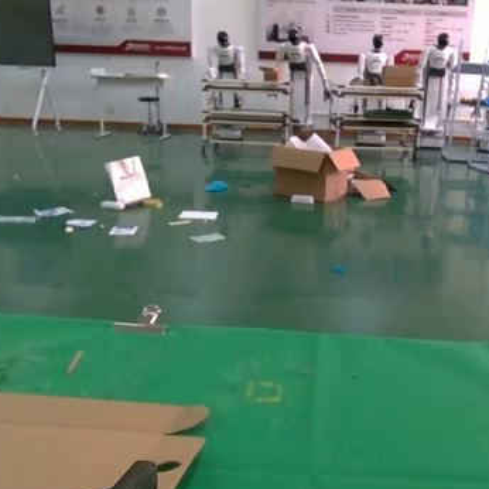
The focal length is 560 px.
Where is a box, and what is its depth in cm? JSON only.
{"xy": [304, 173], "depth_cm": 427.8}
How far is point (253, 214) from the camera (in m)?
4.261
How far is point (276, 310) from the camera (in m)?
2.744
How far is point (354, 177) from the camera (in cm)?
481.7
